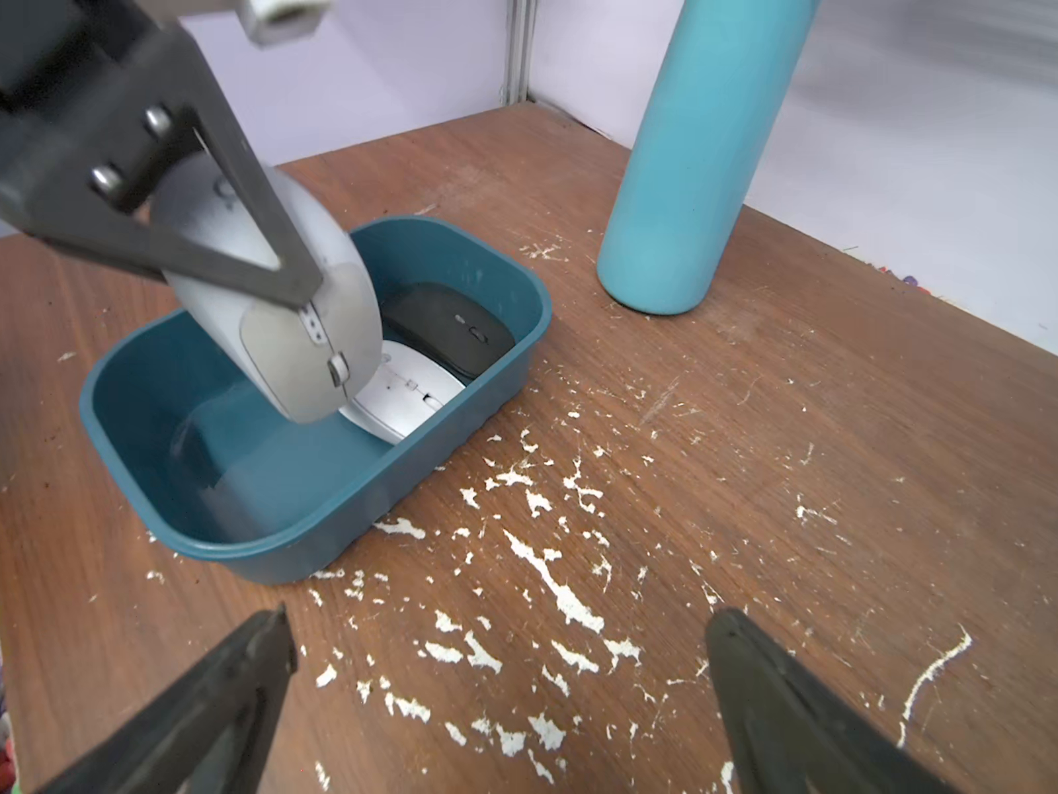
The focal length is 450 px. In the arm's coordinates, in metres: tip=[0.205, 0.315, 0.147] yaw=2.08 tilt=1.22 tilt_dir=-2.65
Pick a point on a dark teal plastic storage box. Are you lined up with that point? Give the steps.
Dark teal plastic storage box: at (257, 491)
Spot straight below the gripper: (472, 743)
Offset right in the image ≈ -0.127 m
Offset up in the image ≈ 0.104 m
Image right, in the arm's axes = (cos(yaw), sin(yaw)) = (cos(2.08), sin(2.08)) = (-0.487, 0.873)
Image up, in the arm's axes = (-sin(yaw), cos(yaw)) = (-0.873, -0.487)
Move = offset right · image right + offset up · image up = -0.127 · (-0.487, 0.873) + 0.104 · (-0.873, -0.487) = (-0.029, -0.162) m
Goal = tip + move = (0.205, 0.315) + (-0.029, -0.162) = (0.176, 0.153) m
Length of the move = √((-0.029)² + (-0.162)²) = 0.165 m
Lined up (within 0.02 m)? 0.165 ≥ 0.02, so no
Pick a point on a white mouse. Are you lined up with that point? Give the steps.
White mouse: at (411, 387)
Spot straight below the gripper: (472, 743)
Offset right in the image ≈ -0.045 m
Offset up in the image ≈ 0.157 m
Image right, in the arm's axes = (cos(yaw), sin(yaw)) = (cos(2.08), sin(2.08)) = (-0.487, 0.873)
Image up, in the arm's axes = (-sin(yaw), cos(yaw)) = (-0.873, -0.487)
Move = offset right · image right + offset up · image up = -0.045 · (-0.487, 0.873) + 0.157 · (-0.873, -0.487) = (-0.115, -0.116) m
Goal = tip + move = (0.205, 0.315) + (-0.115, -0.116) = (0.090, 0.199) m
Length of the move = √((-0.115)² + (-0.116)²) = 0.163 m
Lined up (within 0.02 m)? 0.163 ≥ 0.02, so no
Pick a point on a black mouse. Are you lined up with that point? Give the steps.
Black mouse: at (442, 323)
Spot straight below the gripper: (472, 743)
Offset right in the image ≈ -0.031 m
Offset up in the image ≈ 0.220 m
Image right, in the arm's axes = (cos(yaw), sin(yaw)) = (cos(2.08), sin(2.08)) = (-0.487, 0.873)
Image up, in the arm's axes = (-sin(yaw), cos(yaw)) = (-0.873, -0.487)
Move = offset right · image right + offset up · image up = -0.031 · (-0.487, 0.873) + 0.220 · (-0.873, -0.487) = (-0.177, -0.134) m
Goal = tip + move = (0.205, 0.315) + (-0.177, -0.134) = (0.028, 0.181) m
Length of the move = √((-0.177)² + (-0.134)²) = 0.222 m
Lined up (within 0.02 m)? 0.222 ≥ 0.02, so no
